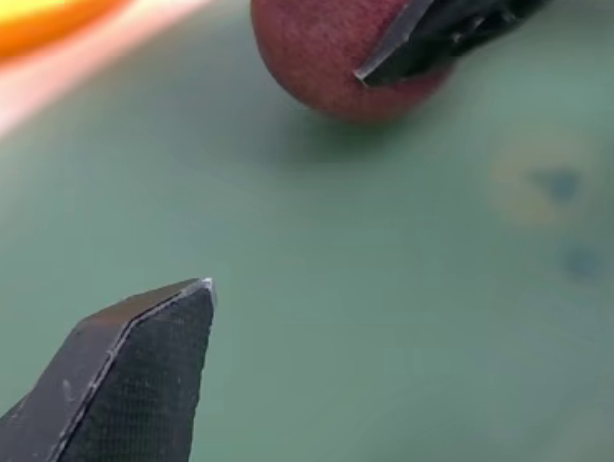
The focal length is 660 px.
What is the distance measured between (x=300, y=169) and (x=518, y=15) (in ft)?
0.250

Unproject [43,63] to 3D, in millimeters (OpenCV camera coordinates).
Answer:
(-95, -61, 250)

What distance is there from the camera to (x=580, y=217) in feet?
0.605

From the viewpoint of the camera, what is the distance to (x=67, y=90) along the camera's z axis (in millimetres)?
237

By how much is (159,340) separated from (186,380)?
1.0cm

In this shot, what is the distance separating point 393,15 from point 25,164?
0.121m

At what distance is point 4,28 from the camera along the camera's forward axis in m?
0.251

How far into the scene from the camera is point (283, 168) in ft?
0.659

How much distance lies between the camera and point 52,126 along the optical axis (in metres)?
0.223

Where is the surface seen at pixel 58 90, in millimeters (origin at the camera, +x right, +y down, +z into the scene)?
(-85, -49, 237)

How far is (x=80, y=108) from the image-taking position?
229 millimetres

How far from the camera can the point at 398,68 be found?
0.566 ft

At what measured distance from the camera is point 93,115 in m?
0.225

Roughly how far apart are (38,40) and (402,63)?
0.156 m

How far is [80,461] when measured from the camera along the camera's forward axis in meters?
0.065

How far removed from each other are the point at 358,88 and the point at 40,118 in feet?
0.363

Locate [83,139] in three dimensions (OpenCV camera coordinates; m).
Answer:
(-0.070, -0.029, 0.217)
